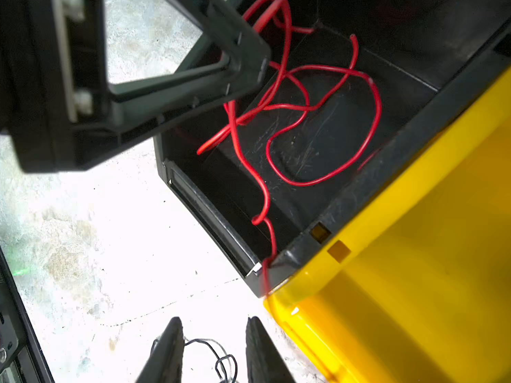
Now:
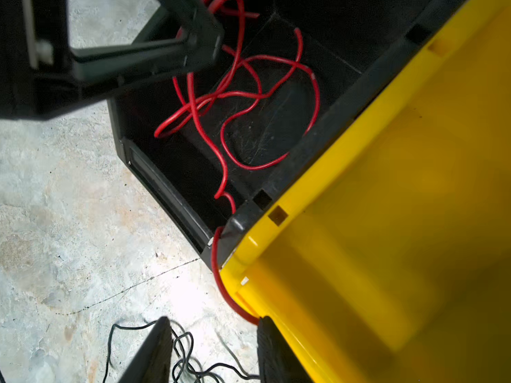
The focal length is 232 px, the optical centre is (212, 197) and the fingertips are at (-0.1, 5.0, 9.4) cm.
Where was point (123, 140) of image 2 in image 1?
[166, 162]
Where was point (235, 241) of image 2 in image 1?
[289, 274]
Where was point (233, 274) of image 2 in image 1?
[283, 303]
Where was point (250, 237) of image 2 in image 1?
[306, 272]
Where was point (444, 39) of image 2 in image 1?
out of view
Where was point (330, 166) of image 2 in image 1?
[401, 198]
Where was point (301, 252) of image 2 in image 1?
[362, 284]
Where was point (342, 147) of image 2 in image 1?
[414, 178]
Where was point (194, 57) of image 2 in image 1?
[238, 83]
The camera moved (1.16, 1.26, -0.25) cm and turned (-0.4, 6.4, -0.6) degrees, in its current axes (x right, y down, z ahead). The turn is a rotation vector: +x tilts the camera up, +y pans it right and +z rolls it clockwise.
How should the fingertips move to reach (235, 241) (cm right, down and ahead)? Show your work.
Match in image 1: (289, 274)
Lens distortion: small, but non-square pixels can throw off triangulation
Estimated depth ≈ 11.2 cm
Right of the camera = (x − centre x) × depth ÷ focal length = (235 − 212) × 11.2 ÷ 232 = 1.1 cm
Down from the camera = (y − centre y) × depth ÷ focal length = (241 − 197) × 11.2 ÷ 232 = 2.1 cm
Offset = (right, down, depth) − fingertips = (1.1, 2.1, 11.2) − (-0.1, 5.0, 9.4) = (1.2, -2.9, 1.8) cm
Between the fingers? no
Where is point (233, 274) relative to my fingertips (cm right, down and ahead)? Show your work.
Match in image 1: (283, 303)
Lens distortion: small
With the camera's turn undone = (283, 303) rotated by (0.4, -6.4, 0.6) degrees = (254, 299)
Parallax in y = 299 − 274 = 25 px
Pixels from centre = 299 − 197 = 102 px
Depth = (focal length × move down − pixels from centre × move ahead) ÷ parallax = (232 × 1.26 − 102 × (-0.25)) ÷ 25 = (292.32 − (-25.5)) ÷ 25 = 317.82 ÷ 25 = 12.7 cm
Right of the camera ≈ 1.2 cm
Down from the camera ≈ 4.0 cm
Offset = (right, down, depth) − fingertips = (1.2, 4.0, 12.7) − (-0.1, 5.0, 9.4) = (1.3, -1.0, 3.3) cm
Between the fingers? no
